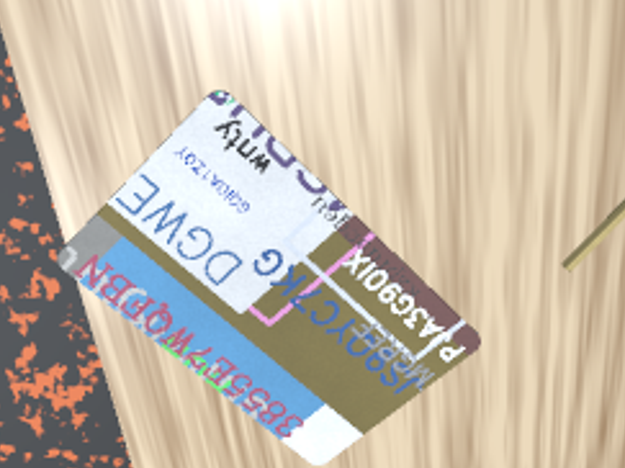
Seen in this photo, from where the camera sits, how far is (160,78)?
16.1 centimetres

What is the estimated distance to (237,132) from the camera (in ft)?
0.545

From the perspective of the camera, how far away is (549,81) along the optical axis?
16.8 centimetres

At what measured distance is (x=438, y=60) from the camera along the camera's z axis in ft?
0.538

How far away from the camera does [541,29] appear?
163 millimetres

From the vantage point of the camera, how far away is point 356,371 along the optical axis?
7.58 inches

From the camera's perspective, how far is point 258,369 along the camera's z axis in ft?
0.625

